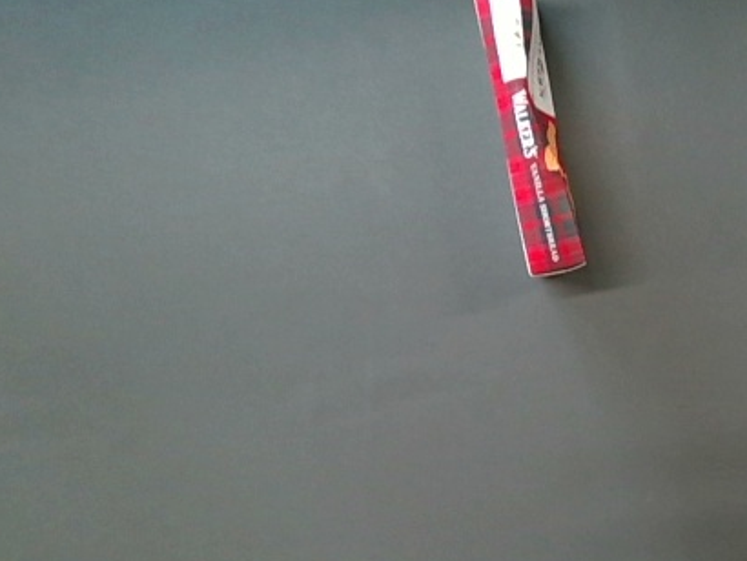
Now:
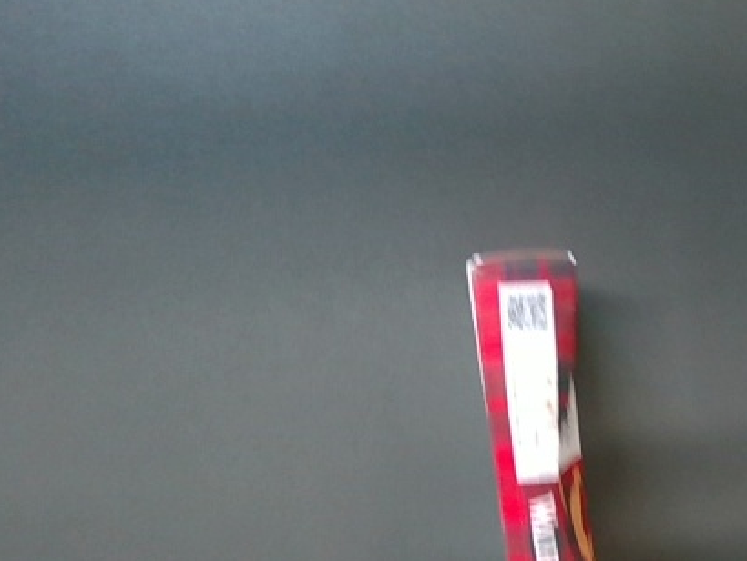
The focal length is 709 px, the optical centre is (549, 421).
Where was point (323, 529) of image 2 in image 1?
[394, 181]
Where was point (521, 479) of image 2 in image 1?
[505, 79]
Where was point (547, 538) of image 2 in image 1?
[522, 110]
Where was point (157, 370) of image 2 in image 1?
[280, 83]
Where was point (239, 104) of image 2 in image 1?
out of view
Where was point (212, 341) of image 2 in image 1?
[312, 60]
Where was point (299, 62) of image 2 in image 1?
out of view
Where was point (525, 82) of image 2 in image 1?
out of view
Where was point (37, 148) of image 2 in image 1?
out of view
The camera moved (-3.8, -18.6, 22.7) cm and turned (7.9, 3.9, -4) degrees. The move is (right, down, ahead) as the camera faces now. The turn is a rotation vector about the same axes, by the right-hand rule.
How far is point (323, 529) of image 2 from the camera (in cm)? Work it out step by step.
In image 1: (394, 181)
Lens distortion: small
Without the rotation = (394, 181) rotated by (-7.9, -3.9, 4) degrees = (363, 271)
Disparity in y = 271 - 529 = -258 px
Pixels from centre = 271 - 421 = -150 px
Depth = (focal length · move down - pixels from centre · move ahead) / disparity = (709 · (-18.6) - (-150) · 22.7) / (-258) = (-13187.4 - (-3405)) / (-258) = -9782.4 / (-258) = 37.9 cm
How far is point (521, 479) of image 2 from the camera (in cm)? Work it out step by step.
In image 1: (505, 79)
Lens distortion: small
Without the rotation = (505, 79) rotated by (-7.9, -3.9, 4) degrees = (480, 187)
Disparity in y = 187 - 479 = -292 px
Pixels from centre = 187 - 421 = -234 px
Depth = (focal length · move down - pixels from centre · move ahead) / disparity = (709 · (-18.6) - (-234) · 22.7) / (-292) = (-13187.4 - (-5311.8)) / (-292) = -7875.6 / (-292) = 27.0 cm
